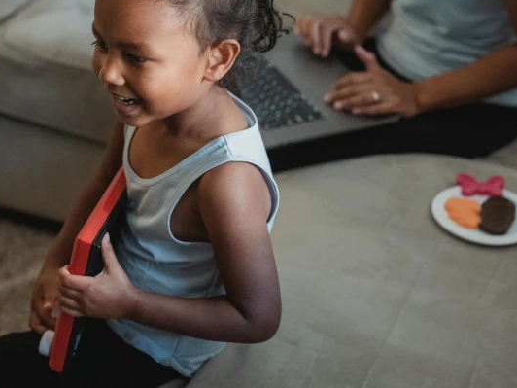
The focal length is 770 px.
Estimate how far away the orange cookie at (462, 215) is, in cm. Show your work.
Opposite edges: (444, 207), (481, 207)
Actual size ≈ 5.2 cm
Size in pixels = 481 − 444 = 37 px
Depth = focal length × actual size / size in pixels = 770 × 5.2 / 37 = 108.2 cm
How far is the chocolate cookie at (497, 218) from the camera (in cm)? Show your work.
Opposite edges: (496, 195), (496, 236)
Actual size ≈ 5.5 cm
Size in pixels = 236 − 195 = 41 px
Depth = focal length × actual size / size in pixels = 770 × 5.5 / 41 = 103.3 cm
